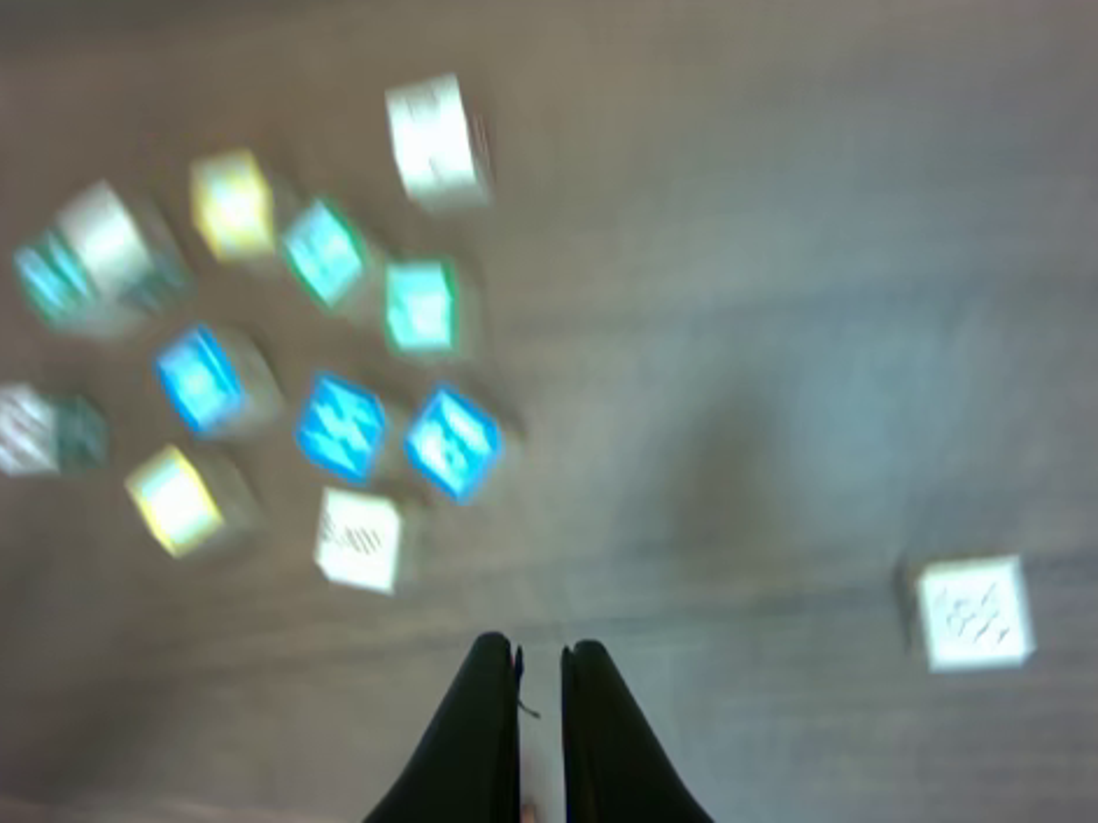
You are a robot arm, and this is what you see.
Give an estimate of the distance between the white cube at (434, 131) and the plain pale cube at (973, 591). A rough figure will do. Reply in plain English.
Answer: The plain pale cube at (973, 591) lies at a distance from the white cube at (434, 131) of about 0.25 m.
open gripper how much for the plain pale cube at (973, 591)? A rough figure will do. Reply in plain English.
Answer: The true width of the plain pale cube at (973, 591) is 0.03 m.
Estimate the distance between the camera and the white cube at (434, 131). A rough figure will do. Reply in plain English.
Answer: Relative to the camera, the white cube at (434, 131) sits at a depth of 0.30 m.
